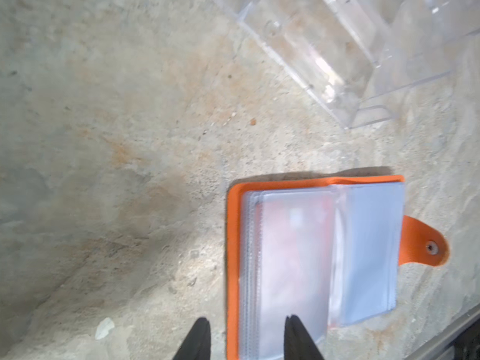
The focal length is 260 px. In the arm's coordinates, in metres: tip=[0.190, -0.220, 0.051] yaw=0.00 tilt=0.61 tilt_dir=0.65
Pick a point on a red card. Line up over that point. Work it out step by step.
Red card: at (290, 255)
Spot straight below the gripper: (199, 276)
Error right in the image ≈ 0.051 m
Error up in the image ≈ 0.005 m
Image right, in the arm's axes = (cos(yaw), sin(yaw)) = (cos(0.00), sin(0.00)) = (1.000, 0.000)
Image up, in the arm's axes = (-sin(yaw), cos(yaw)) = (0.000, 1.000)
Move = error right × image right + error up × image up = 0.051 × (1.000, 0.000) + 0.005 × (0.000, 1.000) = (0.051, 0.005) m
Target = tip + move = (0.190, -0.220) + (0.051, 0.005) = (0.241, -0.215) m
Distance to move = √(0.051² + 0.005²) = 0.051 m
Lined up before moving (within 0.02 m)? 0.051 ≥ 0.02, so no
